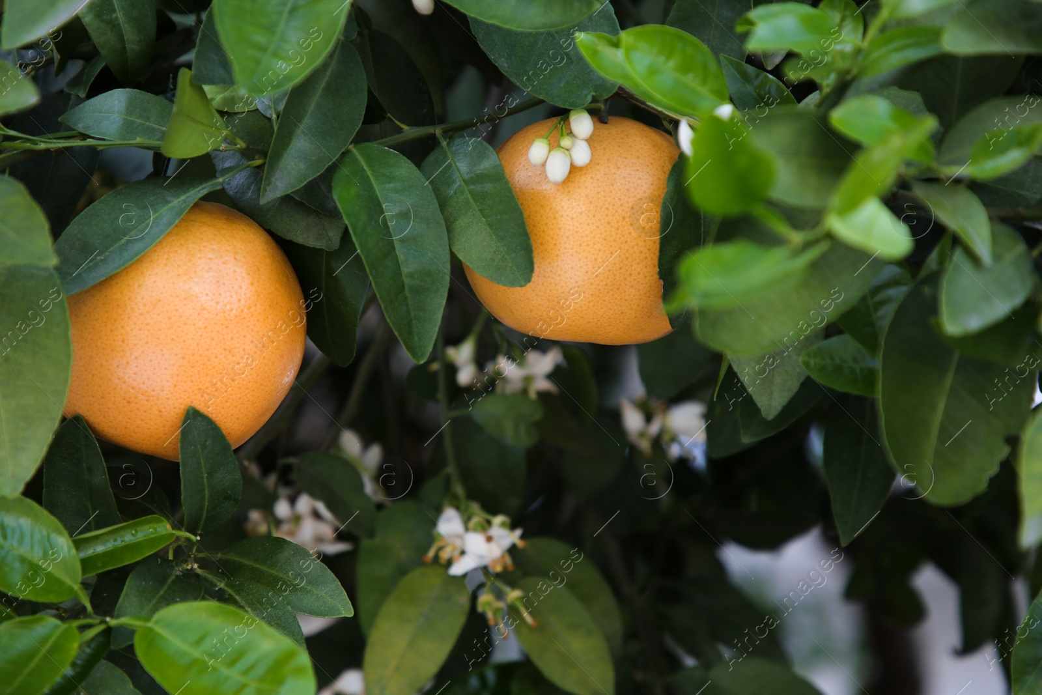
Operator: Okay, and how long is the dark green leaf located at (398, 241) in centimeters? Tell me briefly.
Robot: I'd say 9.3cm.
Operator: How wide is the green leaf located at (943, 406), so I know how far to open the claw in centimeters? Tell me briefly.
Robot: My estimate is 5.9cm.
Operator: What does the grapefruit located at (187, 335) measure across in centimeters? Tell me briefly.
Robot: I'd say 11.3cm.
